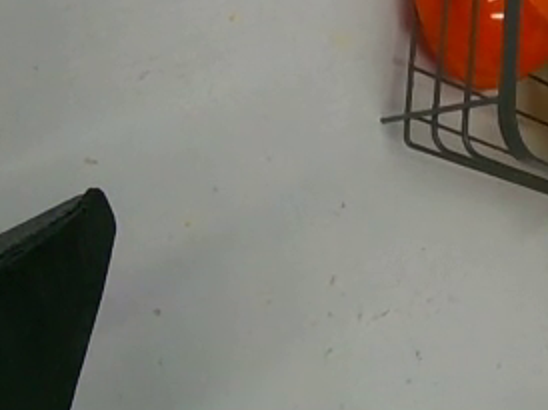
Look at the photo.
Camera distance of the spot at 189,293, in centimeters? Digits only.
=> 38.5
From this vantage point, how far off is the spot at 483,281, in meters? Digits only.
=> 0.505
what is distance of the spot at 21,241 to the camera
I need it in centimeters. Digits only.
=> 12.3
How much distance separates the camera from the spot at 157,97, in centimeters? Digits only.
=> 38.2
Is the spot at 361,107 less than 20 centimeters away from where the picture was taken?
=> No.
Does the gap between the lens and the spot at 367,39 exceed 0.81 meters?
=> No.
